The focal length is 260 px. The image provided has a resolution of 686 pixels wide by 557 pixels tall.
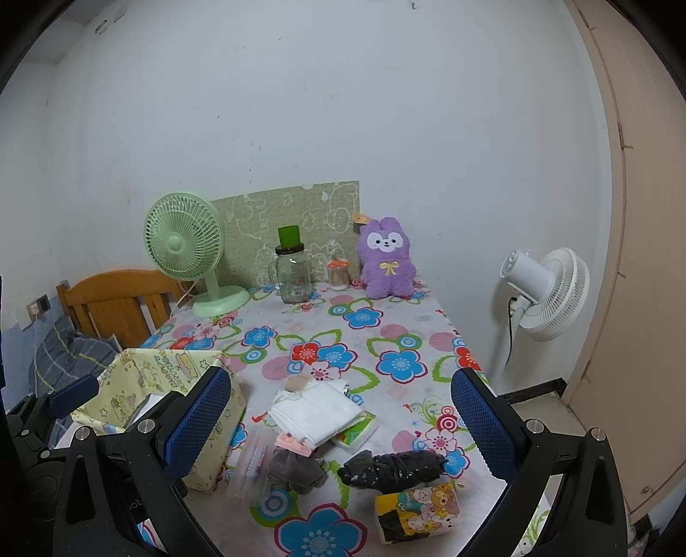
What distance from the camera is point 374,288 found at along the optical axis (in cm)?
63.3

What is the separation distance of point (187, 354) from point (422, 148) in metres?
0.731

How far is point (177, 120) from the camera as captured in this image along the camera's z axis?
0.577 meters

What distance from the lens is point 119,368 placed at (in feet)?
0.934

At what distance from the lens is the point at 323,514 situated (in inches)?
7.55

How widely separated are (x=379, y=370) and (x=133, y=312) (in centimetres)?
97.4

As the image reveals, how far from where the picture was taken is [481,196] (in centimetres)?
67.7

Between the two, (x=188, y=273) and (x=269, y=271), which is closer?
(x=188, y=273)

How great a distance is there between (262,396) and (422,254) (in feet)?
1.953

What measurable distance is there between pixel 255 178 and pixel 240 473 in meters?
0.702

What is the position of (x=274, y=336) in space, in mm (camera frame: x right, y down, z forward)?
(-135, 86, 522)

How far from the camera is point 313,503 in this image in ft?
0.671

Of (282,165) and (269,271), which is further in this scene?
(269,271)

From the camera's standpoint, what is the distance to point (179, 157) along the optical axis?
630 mm

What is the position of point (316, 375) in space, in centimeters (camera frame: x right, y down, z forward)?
(-3.8, 12.7, 39.6)

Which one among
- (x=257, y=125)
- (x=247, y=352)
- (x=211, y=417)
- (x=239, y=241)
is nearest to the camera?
(x=211, y=417)

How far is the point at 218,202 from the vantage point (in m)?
0.696

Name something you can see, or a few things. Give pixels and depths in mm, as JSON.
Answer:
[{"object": "black crumpled bag", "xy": [392, 467], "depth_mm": 214}, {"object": "cartoon tissue pack", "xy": [418, 508], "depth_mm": 170}]
